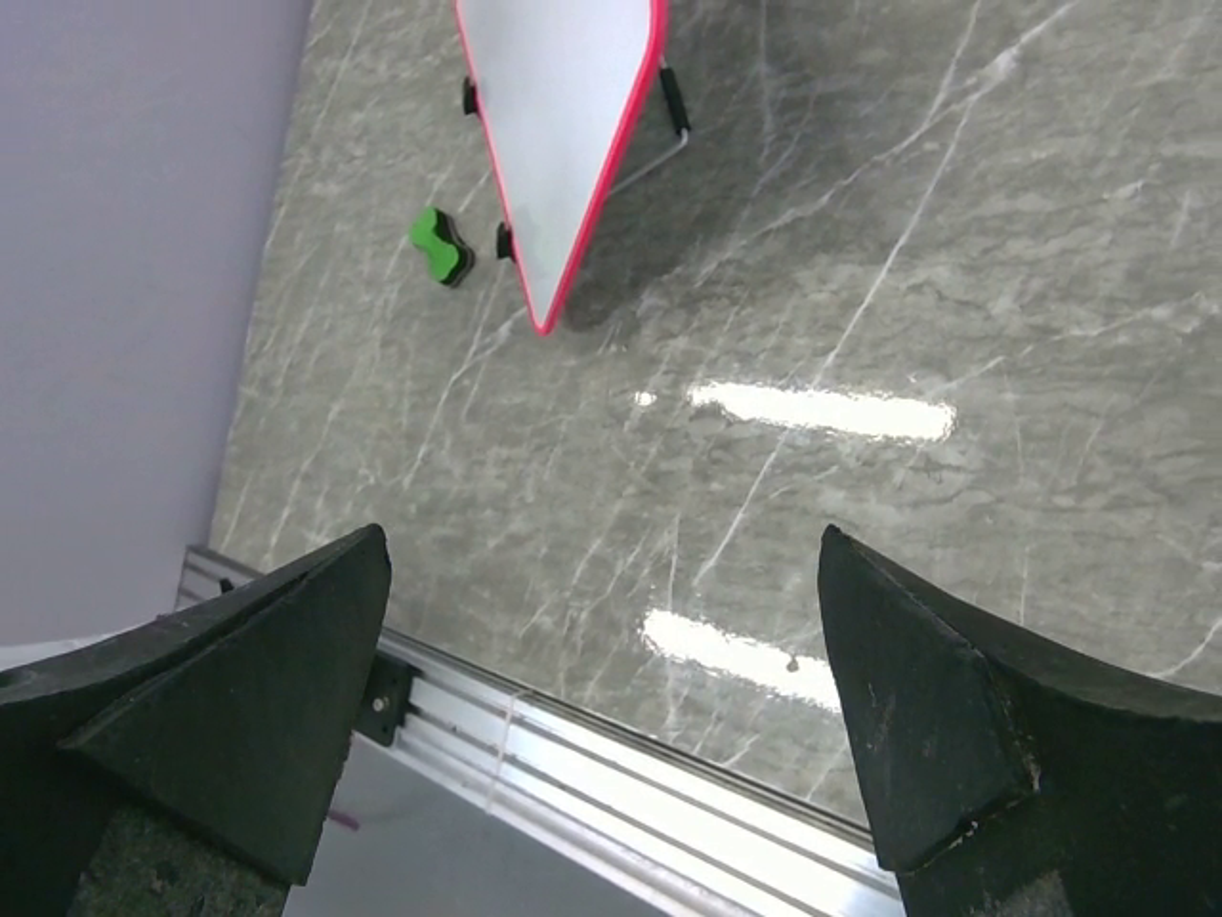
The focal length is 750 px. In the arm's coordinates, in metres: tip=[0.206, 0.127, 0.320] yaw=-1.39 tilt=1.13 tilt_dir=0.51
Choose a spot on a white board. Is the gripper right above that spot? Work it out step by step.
White board: pixel (562, 67)
Going straight down, the gripper lands at: (952, 563)
Error right in the image ≈ -0.163 m
Error up in the image ≈ 0.281 m
Image right, in the arm's axes = (cos(yaw), sin(yaw)) = (cos(-1.39), sin(-1.39)) = (0.180, -0.984)
Image up, in the arm's axes = (-sin(yaw), cos(yaw)) = (0.984, 0.180)
Move = error right × image right + error up × image up = -0.163 × (0.180, -0.984) + 0.281 × (0.984, 0.180) = (0.247, 0.211) m
Target = tip + move = (0.206, 0.127) + (0.247, 0.211) = (0.453, 0.338) m
Length of the move = √(0.247² + 0.211²) = 0.325 m
Lined up (within 0.02 m)? 0.325 ≥ 0.02, so no
